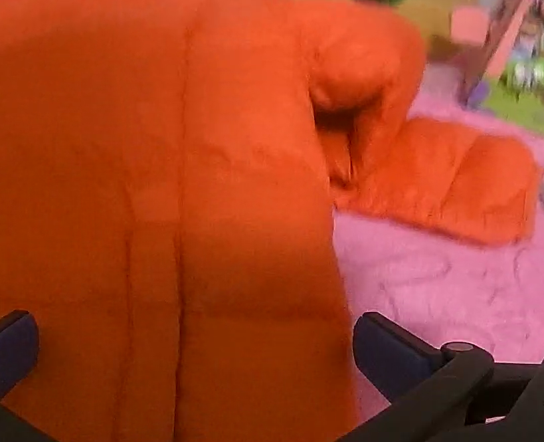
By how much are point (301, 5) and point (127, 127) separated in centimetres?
10.6

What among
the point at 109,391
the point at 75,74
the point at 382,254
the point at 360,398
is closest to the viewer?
the point at 109,391

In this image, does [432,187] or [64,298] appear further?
[432,187]

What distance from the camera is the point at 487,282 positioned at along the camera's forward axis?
243mm

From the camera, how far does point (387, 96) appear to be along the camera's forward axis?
22.9cm

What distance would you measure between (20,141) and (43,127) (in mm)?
13

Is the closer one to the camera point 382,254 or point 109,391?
point 109,391

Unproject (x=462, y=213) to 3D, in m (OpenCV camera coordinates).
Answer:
(0.105, -0.004, 0.259)

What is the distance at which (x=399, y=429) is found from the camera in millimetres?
67

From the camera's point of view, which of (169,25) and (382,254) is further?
(382,254)

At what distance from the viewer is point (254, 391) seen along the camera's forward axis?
14.4 cm

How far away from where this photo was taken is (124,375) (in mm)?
145

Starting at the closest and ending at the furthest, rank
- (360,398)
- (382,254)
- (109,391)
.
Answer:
(109,391)
(360,398)
(382,254)

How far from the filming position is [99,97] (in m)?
0.21

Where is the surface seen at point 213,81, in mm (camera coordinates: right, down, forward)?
(-23, -57, 199)

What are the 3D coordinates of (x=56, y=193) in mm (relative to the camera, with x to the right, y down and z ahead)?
(-86, -11, 187)

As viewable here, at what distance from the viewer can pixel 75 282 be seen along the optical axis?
0.540ft

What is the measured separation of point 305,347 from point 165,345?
0.04 m

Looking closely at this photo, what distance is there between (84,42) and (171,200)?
0.353 feet

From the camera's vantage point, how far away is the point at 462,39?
42.1cm

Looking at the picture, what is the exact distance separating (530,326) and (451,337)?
47mm

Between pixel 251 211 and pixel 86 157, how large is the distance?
0.07 m

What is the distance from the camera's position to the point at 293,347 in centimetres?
15.5
